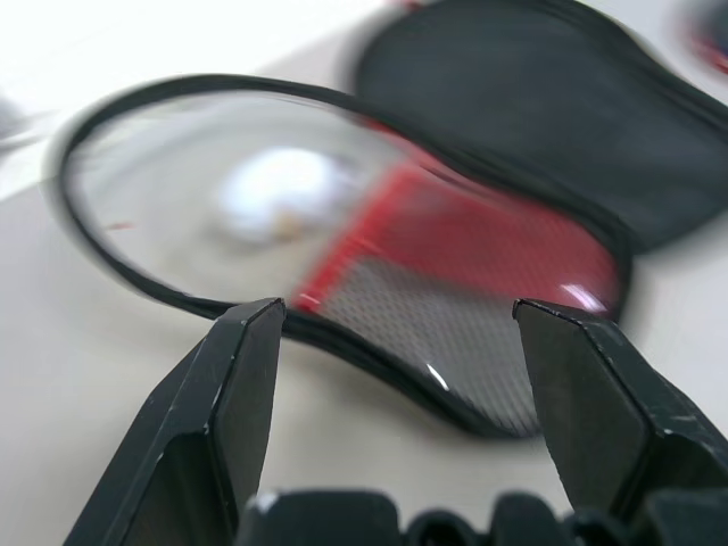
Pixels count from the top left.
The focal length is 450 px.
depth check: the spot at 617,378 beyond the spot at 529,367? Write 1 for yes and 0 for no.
0
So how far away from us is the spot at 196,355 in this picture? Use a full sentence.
The camera is separated from the spot at 196,355 by 7.0 centimeters.
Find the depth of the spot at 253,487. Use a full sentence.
The z-distance from the camera to the spot at 253,487 is 7.4 centimeters.
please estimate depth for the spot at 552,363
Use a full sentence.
The picture puts the spot at 552,363 at a depth of 8.6 centimeters.
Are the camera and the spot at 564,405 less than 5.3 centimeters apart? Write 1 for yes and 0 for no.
0
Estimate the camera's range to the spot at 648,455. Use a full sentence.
From the lens, the spot at 648,455 is about 6.1 centimeters away.
